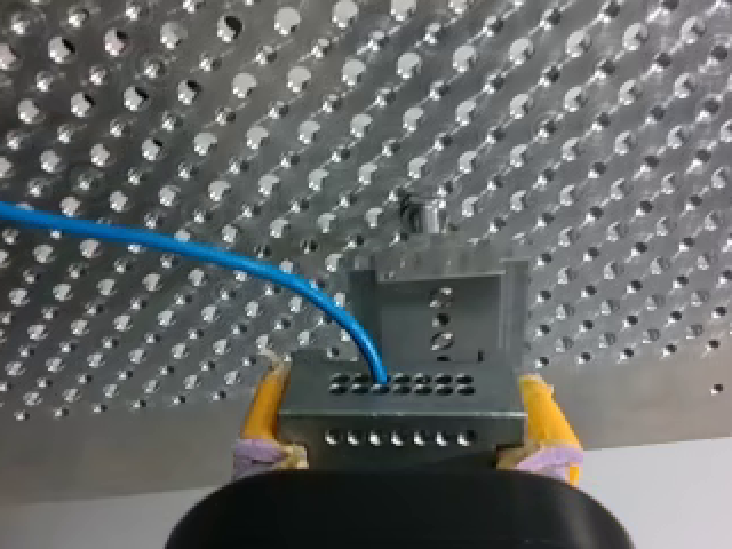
Is the spot at pixel [307, 339] or the spot at pixel [714, 474] the nearer one?
Answer:
the spot at pixel [307, 339]
How far is it from the spot at pixel [714, 474] over to the spot at pixel [479, 264]? Round it.
Answer:
~0.59 m
From the camera's point of view, is the spot at pixel [479, 264] or the spot at pixel [605, 149] farther away?
Answer:
the spot at pixel [605, 149]
